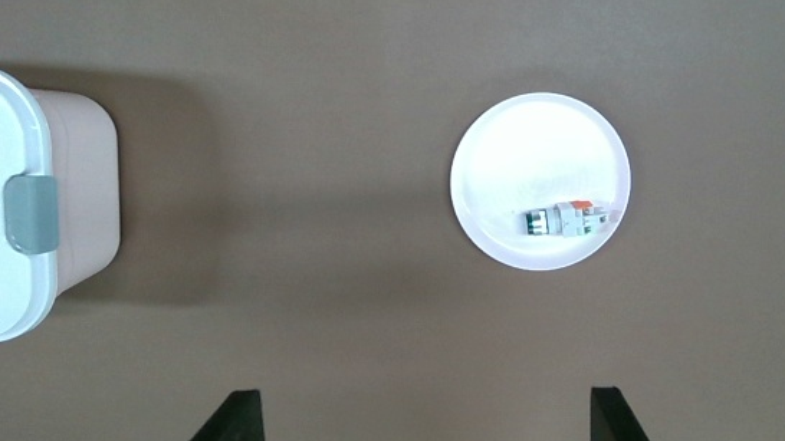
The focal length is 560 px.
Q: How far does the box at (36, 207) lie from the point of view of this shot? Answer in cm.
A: 45.0
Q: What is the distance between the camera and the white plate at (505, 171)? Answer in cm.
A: 58.8
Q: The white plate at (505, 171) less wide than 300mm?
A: yes
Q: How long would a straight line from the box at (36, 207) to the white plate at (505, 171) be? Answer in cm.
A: 41.8
